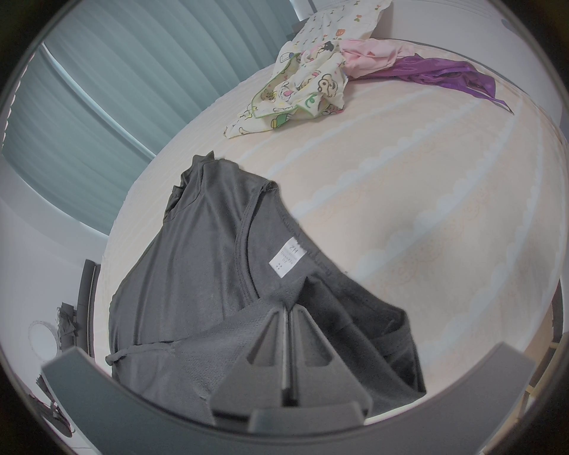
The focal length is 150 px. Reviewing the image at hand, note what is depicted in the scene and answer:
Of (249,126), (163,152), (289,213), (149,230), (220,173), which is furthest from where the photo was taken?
(163,152)

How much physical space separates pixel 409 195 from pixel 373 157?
5.7 centimetres

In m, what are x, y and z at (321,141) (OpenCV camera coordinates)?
(0.048, -0.112, 0.180)

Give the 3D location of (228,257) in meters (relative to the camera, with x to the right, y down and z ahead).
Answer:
(-0.059, 0.031, 0.154)

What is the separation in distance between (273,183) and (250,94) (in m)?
0.560

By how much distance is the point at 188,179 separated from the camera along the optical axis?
0.276 m

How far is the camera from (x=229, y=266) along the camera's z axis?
150mm

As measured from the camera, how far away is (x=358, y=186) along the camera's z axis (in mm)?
134

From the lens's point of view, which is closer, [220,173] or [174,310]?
[174,310]

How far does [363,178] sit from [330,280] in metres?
0.100

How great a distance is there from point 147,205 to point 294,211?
1.761 feet

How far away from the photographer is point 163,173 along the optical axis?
47.7 cm

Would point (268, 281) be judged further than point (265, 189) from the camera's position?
No

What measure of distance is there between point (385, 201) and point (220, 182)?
0.673ft

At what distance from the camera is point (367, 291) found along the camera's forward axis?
0.095 metres

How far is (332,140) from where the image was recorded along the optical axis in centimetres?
17.3

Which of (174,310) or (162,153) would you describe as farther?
(162,153)

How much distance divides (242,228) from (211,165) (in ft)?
0.451

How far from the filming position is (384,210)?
11.5 cm

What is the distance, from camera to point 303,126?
212 mm

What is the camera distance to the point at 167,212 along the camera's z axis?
261mm

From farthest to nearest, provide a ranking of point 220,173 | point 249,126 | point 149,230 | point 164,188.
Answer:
point 164,188 > point 149,230 > point 249,126 > point 220,173

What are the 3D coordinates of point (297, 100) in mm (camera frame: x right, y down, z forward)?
(19, -186, 184)
